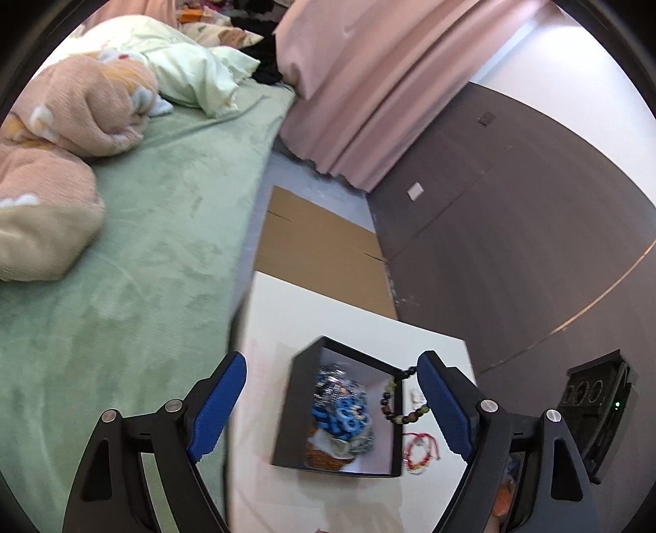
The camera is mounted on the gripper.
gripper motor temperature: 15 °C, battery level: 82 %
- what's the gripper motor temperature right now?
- the gripper motor is at 15 °c.
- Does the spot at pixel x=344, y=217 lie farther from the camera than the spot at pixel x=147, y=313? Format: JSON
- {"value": true}
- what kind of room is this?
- a bedroom
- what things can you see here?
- bed, blanket, pillow, curtain, cardboard, open box, bracelets, black device
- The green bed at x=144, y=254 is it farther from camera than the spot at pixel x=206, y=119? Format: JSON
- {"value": false}
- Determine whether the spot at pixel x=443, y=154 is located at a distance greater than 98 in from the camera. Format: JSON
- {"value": false}
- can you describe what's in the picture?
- a gripper is held over a white surface with an open box of jewelry and some bracelets, next to a bed with a green cover and a pink curtain behind.
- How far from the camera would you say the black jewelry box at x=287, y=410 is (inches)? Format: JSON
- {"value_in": 8}
